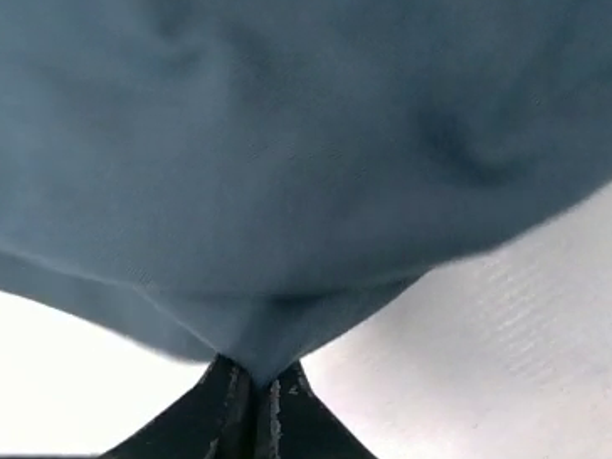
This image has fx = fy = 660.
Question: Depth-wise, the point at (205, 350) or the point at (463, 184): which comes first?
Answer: the point at (463, 184)

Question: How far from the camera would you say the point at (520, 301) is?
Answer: 190 mm

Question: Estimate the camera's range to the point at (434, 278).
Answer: 190 mm

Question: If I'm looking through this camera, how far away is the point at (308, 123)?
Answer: 174 mm

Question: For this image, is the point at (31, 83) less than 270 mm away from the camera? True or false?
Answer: true

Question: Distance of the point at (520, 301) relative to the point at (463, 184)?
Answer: 42 mm

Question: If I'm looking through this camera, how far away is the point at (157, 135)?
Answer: 180 mm

